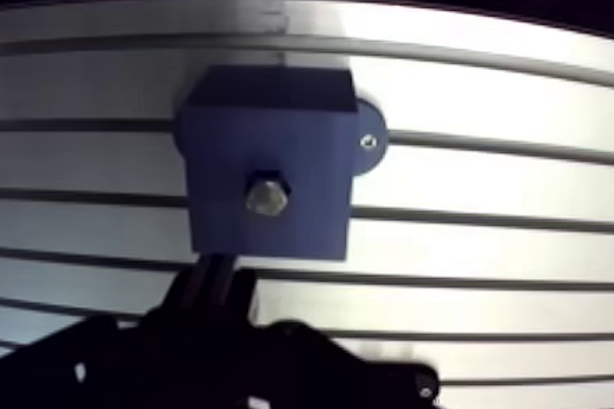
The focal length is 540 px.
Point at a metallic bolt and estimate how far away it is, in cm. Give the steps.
Position in the image: (267, 196)
Endpoints: (246, 198), (288, 198)
Apparent size = 288 - 246 = 42 px
Real size ≈ 1.8 cm
Depth = focal length × real size / apparent size = 540 × 1.8 / 42 = 23.1 cm
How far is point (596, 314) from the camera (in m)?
0.362
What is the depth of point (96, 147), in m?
0.302
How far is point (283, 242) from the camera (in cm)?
24.9
